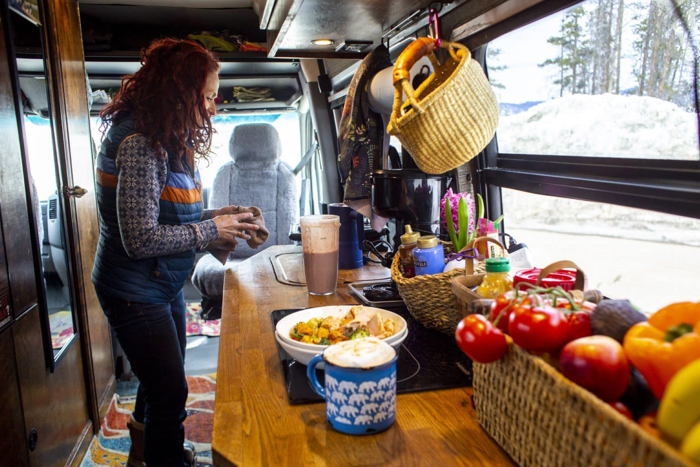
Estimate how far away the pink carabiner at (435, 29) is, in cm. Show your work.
Endpoints: (432, 8), (436, 46)
Actual span ≈ 10.6 cm
Apparent span = √((436 − 432)² + (46 − 8)²) = 38 px
Focal length ≈ 520 px
Distance from the camera = focal length × actual span / apparent span = 520 × 10.6 / 38 = 145.1 cm
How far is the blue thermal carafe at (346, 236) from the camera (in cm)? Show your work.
Endpoints: (342, 203), (354, 269)
Actual span ≈ 28.2 cm
Apparent span = √((354 − 342)² + (269 − 203)²) = 67 px
Distance from the camera = focal length × actual span / apparent span = 520 × 28.2 / 67 = 218.9 cm
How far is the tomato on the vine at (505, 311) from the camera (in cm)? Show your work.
Endpoints: (518, 291), (497, 327)
Actual span ≈ 6.5 cm
Apparent span = √((518 − 497)² + (327 − 291)²) = 42 px
Distance from the camera = focal length × actual span / apparent span = 520 × 6.5 / 42 = 80.5 cm
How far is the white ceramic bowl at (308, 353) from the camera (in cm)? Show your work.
Endpoints: (276, 341), (403, 341)
Actual span ≈ 26.5 cm
Apparent span = 403 − 276 = 127 px
Distance from the camera = focal length × actual span / apparent span = 520 × 26.5 / 127 = 108.5 cm
